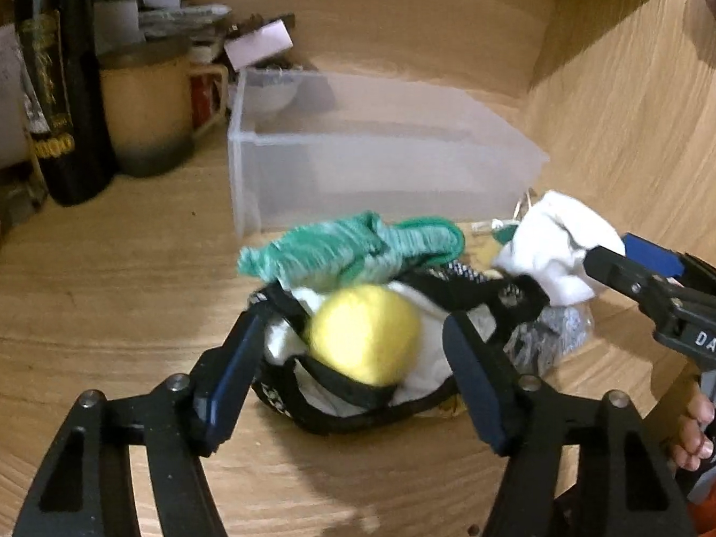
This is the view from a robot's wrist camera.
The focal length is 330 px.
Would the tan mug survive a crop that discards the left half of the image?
no
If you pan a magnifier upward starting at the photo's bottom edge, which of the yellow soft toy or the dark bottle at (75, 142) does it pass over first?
the yellow soft toy
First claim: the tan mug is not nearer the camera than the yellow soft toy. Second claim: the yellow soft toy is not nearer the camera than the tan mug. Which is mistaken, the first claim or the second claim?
the second claim
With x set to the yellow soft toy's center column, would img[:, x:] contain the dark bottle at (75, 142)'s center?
no
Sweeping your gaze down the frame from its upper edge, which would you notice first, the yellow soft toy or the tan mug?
the tan mug
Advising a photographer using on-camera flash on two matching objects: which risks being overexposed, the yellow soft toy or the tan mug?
the yellow soft toy
